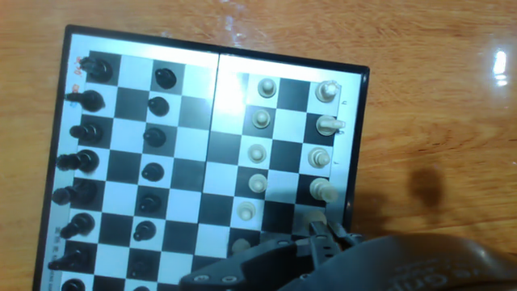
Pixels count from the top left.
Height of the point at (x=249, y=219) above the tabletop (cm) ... 2.3
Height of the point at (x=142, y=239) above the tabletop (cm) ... 2.1
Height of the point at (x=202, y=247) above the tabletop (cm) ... 1.5
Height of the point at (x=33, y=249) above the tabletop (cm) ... 0.0
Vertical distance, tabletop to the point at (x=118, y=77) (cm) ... 1.5
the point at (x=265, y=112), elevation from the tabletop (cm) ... 2.0
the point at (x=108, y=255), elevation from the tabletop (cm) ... 1.5
